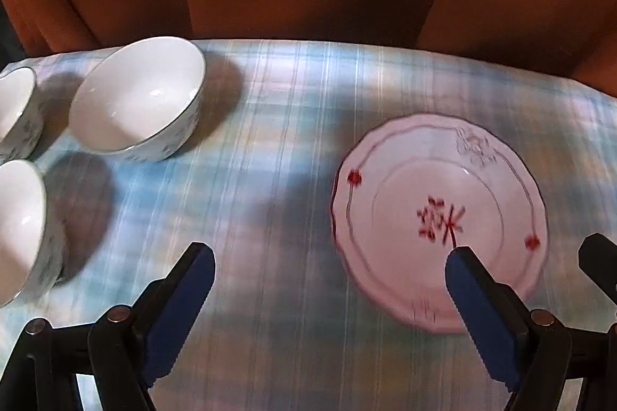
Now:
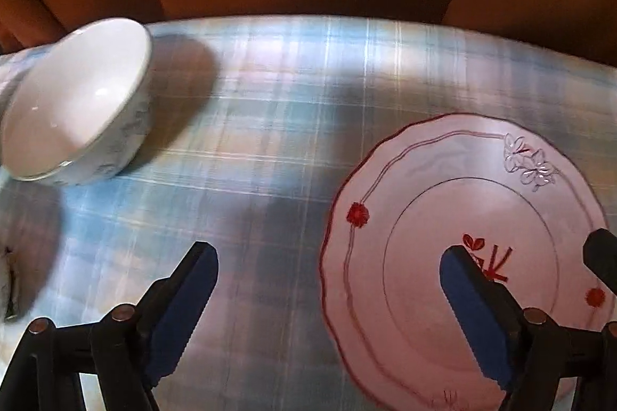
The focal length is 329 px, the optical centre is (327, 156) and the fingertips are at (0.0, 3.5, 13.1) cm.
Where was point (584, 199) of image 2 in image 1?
[521, 175]
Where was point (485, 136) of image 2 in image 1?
[443, 128]
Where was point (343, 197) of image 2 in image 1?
[343, 168]
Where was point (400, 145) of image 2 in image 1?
[382, 133]
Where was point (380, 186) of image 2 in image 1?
[368, 160]
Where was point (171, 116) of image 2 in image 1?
[207, 115]
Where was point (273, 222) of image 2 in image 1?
[292, 189]
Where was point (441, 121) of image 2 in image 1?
[411, 117]
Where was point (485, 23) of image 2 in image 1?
[450, 43]
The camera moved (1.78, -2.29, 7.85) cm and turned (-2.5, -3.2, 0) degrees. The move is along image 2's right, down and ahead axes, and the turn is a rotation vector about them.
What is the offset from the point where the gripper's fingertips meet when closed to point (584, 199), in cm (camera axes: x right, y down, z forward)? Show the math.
In image 1: (521, 175)
Lens distortion: too large to triangulate
Estimated depth ≈ 16.3 cm
Right of the camera ≈ 16.6 cm
Down from the camera ≈ 2.7 cm
Offset = (right, down, depth) - fingertips = (16.6, 2.7, 16.3) - (0.0, 3.5, 13.1) = (16.6, -0.8, 3.2) cm
Would the fingertips close on that exact spot? no
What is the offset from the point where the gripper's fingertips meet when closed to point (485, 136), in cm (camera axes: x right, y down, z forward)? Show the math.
In image 1: (443, 128)
Lens distortion: large, but it mostly cancels out here
Without the rotation = (443, 128) rotated by (2.5, 3.2, 0) degrees = (465, 113)
Shift in y = 113 - 136 = -23 px
Pixels from centre = 113 - 156 = -43 px
Depth = (focal length × move down - pixels from centre × move ahead) / shift = (329 × (-2.29) - (-43) × 7.85) / (-23) = (-753.41 - (-337.55)) / (-23) = -415.86 / (-23) = 18.1 cm
Right of the camera ≈ 9.5 cm
Down from the camera ≈ -1.2 cm
Offset = (right, down, depth) - fingertips = (9.5, -1.2, 18.1) - (0.0, 3.5, 13.1) = (9.5, -4.7, 5.0) cm
Would the fingertips close on that exact spot? no
